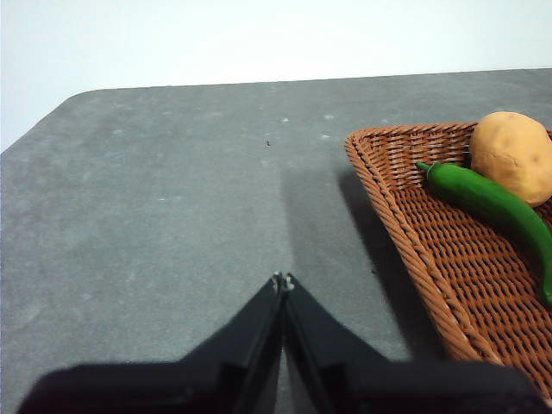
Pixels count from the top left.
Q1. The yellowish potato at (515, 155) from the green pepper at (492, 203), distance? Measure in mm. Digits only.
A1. 44

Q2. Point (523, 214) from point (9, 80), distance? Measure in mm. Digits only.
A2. 806

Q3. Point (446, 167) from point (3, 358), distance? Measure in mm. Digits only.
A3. 360

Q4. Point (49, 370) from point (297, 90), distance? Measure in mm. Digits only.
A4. 571

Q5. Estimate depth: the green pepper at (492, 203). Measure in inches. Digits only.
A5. 12

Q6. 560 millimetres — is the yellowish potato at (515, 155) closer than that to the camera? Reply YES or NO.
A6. YES

